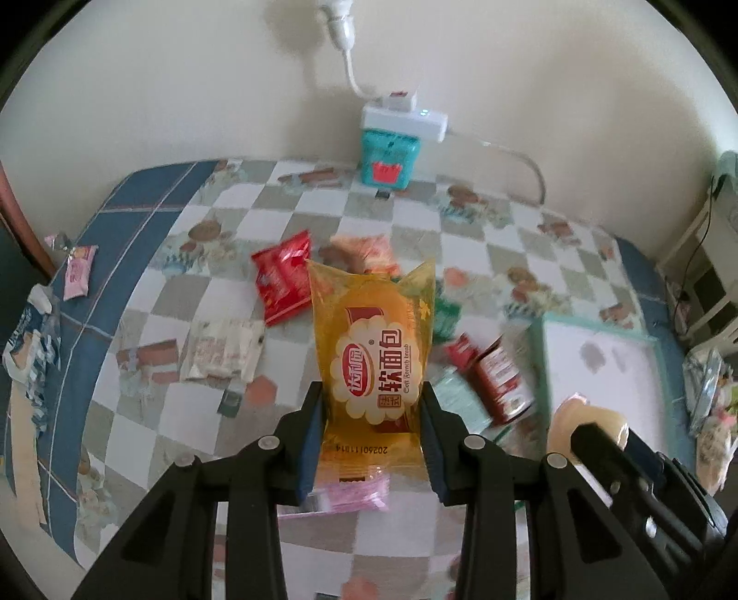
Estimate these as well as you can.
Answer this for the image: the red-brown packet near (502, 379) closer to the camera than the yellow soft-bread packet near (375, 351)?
no
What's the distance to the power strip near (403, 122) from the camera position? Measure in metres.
0.309 metres
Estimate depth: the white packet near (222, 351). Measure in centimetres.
23.4 centimetres
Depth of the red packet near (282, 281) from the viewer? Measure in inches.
10.1 inches
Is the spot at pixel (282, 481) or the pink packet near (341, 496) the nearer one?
the spot at pixel (282, 481)
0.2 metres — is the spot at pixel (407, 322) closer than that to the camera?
yes
